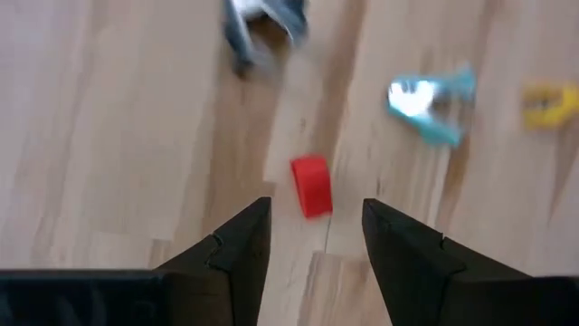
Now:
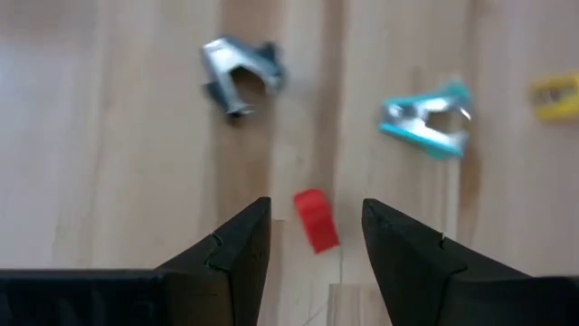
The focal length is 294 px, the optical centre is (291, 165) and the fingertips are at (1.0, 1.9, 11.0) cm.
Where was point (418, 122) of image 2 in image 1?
[422, 105]
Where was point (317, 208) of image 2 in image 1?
[314, 176]
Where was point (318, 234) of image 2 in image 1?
[313, 200]
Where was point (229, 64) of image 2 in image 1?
[251, 7]
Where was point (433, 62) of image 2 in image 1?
[445, 44]
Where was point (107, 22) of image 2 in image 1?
out of view
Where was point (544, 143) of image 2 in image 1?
[524, 147]
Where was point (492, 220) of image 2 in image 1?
[469, 210]
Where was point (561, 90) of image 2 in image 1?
[549, 99]
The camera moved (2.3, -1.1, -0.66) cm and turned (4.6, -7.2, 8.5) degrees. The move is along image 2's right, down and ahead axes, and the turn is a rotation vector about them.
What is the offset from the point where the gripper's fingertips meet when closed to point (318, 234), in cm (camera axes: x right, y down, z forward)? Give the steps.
In image 1: (313, 200)
Lens distortion: small
Corrected for the turn = (313, 200) rotated by (-4.6, 7.2, -8.5) degrees = (358, 218)
Parallax in x = 358 - 318 = 40 px
Pixels from centre = 358 - 291 = 67 px
Depth = (focal length · move right - pixels from centre · move ahead) / parallax = (294 · 2.3 - 67 · (-0.66)) / 40 = (676.2 - (-44.22)) / 40 = 720.42 / 40 = 18.0 cm
Right of the camera = (x - centre x) · depth / focal length = (318 - 291) · 18.0 / 294 = 1.7 cm
Down from the camera = (y - centre y) · depth / focal length = (234 - 165) · 18.0 / 294 = 4.2 cm
Offset = (right, down, depth) - fingertips = (1.7, 4.2, 18.0) - (1.0, 1.9, 11.0) = (0.7, 2.3, 7.0) cm
Between the fingers? no
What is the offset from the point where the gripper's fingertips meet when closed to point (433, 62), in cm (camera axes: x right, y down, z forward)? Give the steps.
In image 1: (445, 44)
Lens distortion: small
Corrected for the turn = (445, 44) rotated by (-4.6, 7.2, -8.5) degrees = (470, 38)
Parallax in x = 470 - 433 = 37 px
Pixels from centre = 470 - 291 = 179 px
Depth = (focal length · move right - pixels from centre · move ahead) / parallax = (294 · 2.3 - 179 · (-0.66)) / 37 = (676.2 - (-118.14)) / 37 = 794.34 / 37 = 21.5 cm
Right of the camera = (x - centre x) · depth / focal length = (433 - 291) · 21.5 / 294 = 10.4 cm
Down from the camera = (y - centre y) · depth / focal length = (62 - 165) · 21.5 / 294 = -7.5 cm
Offset = (right, down, depth) - fingertips = (10.4, -7.5, 21.5) - (1.0, 1.9, 11.0) = (9.4, -9.4, 10.5) cm
Between the fingers? no
